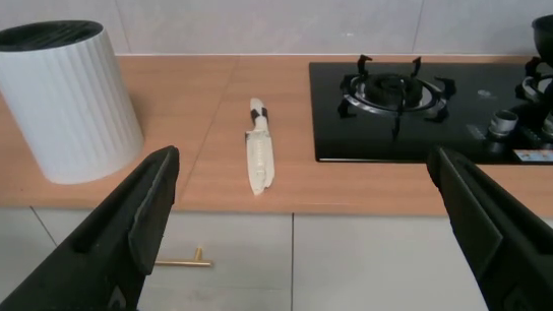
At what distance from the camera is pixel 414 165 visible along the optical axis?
0.490m

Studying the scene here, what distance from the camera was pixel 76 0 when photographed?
87.8cm

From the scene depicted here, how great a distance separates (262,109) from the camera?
2.016 feet

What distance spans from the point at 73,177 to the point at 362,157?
1.425ft

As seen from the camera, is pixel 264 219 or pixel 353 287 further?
pixel 353 287

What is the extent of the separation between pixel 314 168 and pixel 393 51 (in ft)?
1.931

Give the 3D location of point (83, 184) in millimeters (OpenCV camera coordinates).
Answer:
(-286, 43, 486)

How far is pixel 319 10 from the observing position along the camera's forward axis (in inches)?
33.71

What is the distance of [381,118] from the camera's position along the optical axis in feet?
1.962

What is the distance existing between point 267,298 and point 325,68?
0.528 m

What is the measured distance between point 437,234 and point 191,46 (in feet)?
2.578

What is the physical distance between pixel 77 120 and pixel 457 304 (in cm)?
80.1

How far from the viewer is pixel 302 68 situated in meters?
0.787

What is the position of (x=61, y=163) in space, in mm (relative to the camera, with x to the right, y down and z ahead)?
(-304, 11, 463)

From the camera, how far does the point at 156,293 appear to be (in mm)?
669

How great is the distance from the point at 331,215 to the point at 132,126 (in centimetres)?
35.2

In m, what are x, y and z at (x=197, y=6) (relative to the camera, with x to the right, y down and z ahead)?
(-0.208, -0.393, 0.869)

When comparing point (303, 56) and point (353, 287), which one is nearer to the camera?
point (353, 287)

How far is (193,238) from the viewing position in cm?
52.9

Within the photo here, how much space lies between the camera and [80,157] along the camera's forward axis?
1.543 ft

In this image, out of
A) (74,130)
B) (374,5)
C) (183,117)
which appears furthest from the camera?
(374,5)

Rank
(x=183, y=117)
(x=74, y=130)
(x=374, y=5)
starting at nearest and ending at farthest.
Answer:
(x=74, y=130), (x=183, y=117), (x=374, y=5)

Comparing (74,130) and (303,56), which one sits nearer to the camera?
(74,130)
